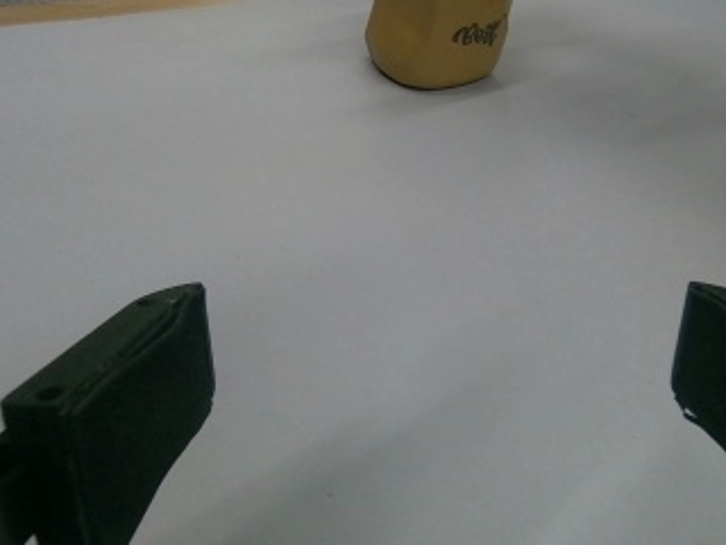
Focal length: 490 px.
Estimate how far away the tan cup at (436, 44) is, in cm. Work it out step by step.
Physical span ≈ 7.9 cm
Endpoints: (368, 44), (502, 44)
Span in pixels = 502 − 368 = 134 px
Distance = focal length × physical span ÷ span in pixels = 490 × 7.9 ÷ 134 = 28.9 cm
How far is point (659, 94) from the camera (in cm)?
33.0
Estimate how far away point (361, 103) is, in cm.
27.5
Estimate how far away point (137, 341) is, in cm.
7.0
